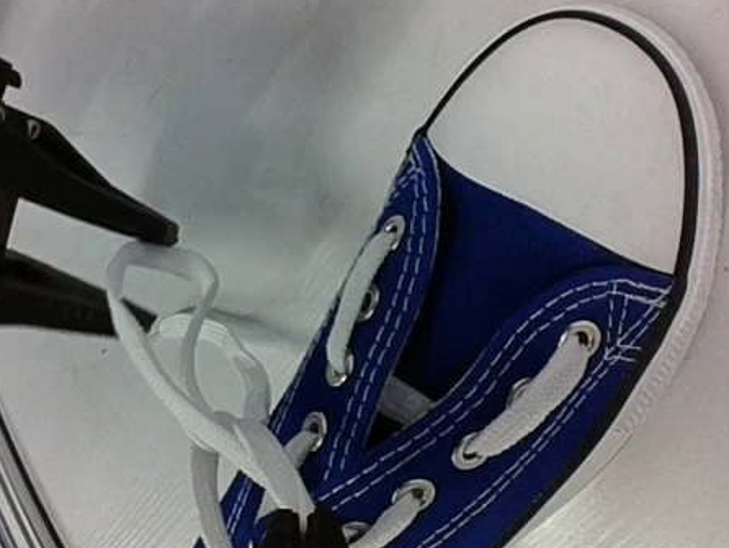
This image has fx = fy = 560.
[request] Do you think the surface at 319,164 or the surface at 466,192 is closer to the camera?
[reply] the surface at 466,192
[request] Is the surface at 206,252 set back farther from the camera than the surface at 504,390? Write 1 for yes and 0 for no.
[reply] 1
[request] Looking at this photo, what's the depth of the surface at 656,200 (m)?
[reply] approx. 0.108 m
[request] Which one is less deep in the scene, the surface at 442,395 or the surface at 219,205?
[reply] the surface at 442,395
[request] What is the distance between the surface at 206,252 and the surface at 656,200, measured point to point (m)?
[reply] approx. 0.173 m
